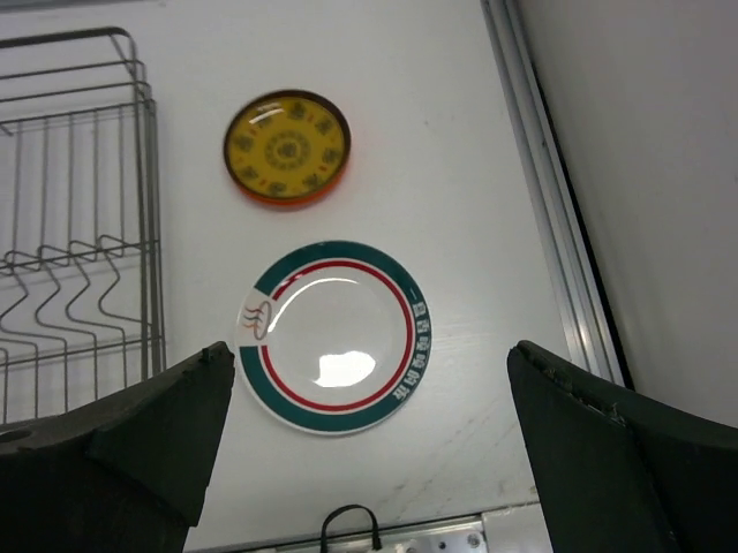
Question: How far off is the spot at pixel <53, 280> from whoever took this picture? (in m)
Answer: 0.504 metres

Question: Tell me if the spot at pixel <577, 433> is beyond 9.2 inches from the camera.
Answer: nope

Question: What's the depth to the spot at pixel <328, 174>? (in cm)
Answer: 52.6 centimetres

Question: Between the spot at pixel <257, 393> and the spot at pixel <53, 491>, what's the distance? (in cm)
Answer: 41.5 centimetres

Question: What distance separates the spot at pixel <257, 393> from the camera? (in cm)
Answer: 46.5 centimetres

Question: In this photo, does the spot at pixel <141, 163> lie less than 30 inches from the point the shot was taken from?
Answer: yep

